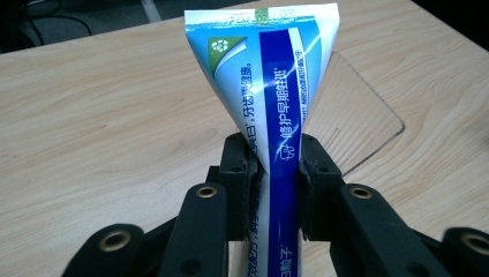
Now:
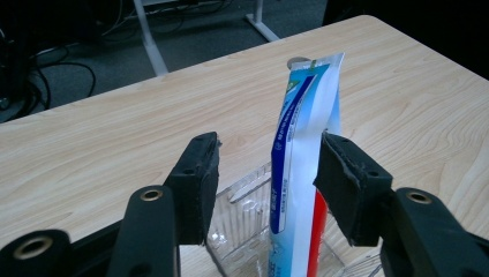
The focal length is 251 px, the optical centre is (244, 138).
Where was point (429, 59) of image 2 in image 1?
[426, 22]
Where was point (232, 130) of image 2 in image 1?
hidden
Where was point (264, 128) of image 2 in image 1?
hidden
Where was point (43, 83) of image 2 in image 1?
[36, 35]
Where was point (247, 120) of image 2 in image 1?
hidden
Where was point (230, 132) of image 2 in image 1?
hidden
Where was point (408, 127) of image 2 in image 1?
[402, 77]
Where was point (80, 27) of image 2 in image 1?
out of view
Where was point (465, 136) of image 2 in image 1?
[449, 88]
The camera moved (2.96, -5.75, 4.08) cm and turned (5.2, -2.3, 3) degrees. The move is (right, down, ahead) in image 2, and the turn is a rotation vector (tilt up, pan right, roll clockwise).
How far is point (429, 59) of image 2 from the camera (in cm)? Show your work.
Same point in image 1: (426, 22)
Lens distortion: small
Without the rotation = (426, 22) rotated by (-5.2, 2.3, -3) degrees = (429, 36)
Parallax in y = 36 - 59 = -23 px
Pixels from centre = 36 - 138 = -102 px
Depth = (focal length * move down - pixels from centre * move ahead) / parallax = (251 * (-5.75) - (-102) * 4.08) / (-23) = (-1443.25 - (-416.16)) / (-23) = -1027.09 / (-23) = 44.7 cm
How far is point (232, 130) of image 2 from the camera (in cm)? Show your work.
Same point in image 1: hidden, so can't triangulate
Estimated depth: about 33.3 cm
